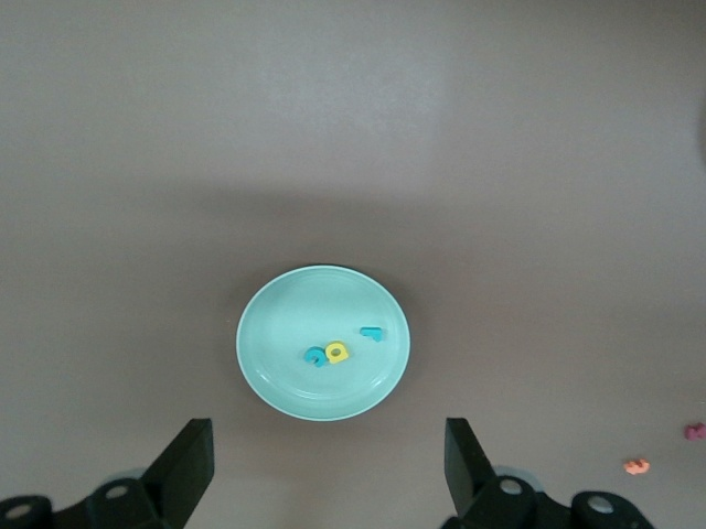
green plate in view:
Yep
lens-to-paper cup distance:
Paper cup not visible
